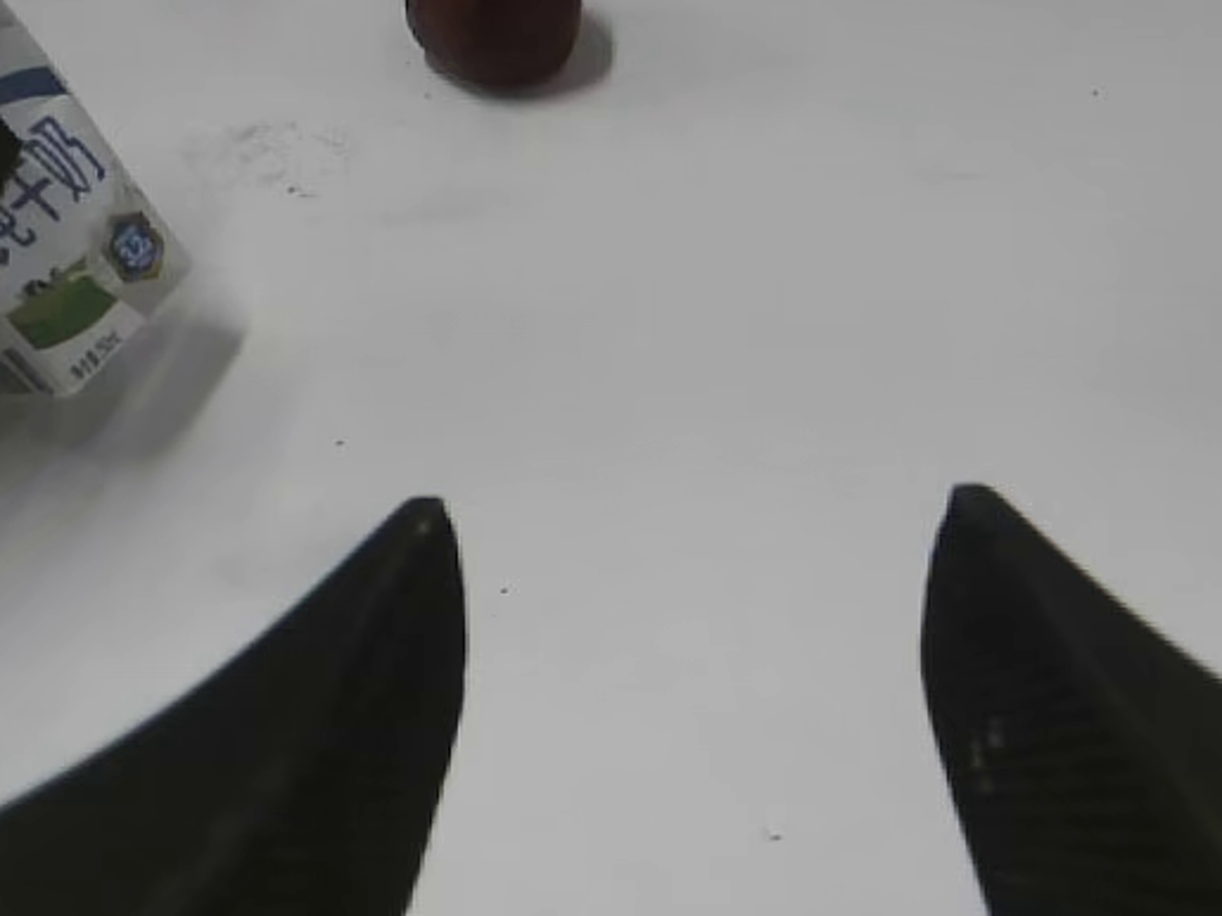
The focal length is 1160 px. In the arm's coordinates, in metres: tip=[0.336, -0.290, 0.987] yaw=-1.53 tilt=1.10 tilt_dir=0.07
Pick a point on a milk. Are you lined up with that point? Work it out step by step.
Milk: at (46, 221)
Where the gripper would land if lowered straight down: below the image
Offset right in the image ≈ -0.186 m
Offset up in the image ≈ 0.181 m
Image right, in the arm's axes = (cos(yaw), sin(yaw)) = (cos(-1.53), sin(-1.53)) = (0.041, -0.999)
Image up, in the arm's axes = (-sin(yaw), cos(yaw)) = (0.999, 0.041)
Move = offset right * image right + offset up * image up = -0.186 * (0.041, -0.999) + 0.181 * (0.999, 0.041) = (0.173, 0.193) m
Goal = tip + move = (0.336, -0.290) + (0.173, 0.193) = (0.509, -0.097) m
Distance to move = sqrt(0.173^2 + 0.193^2) = 0.259 m
Lined up (within 0.02 m)? 0.259 >= 0.02, so no
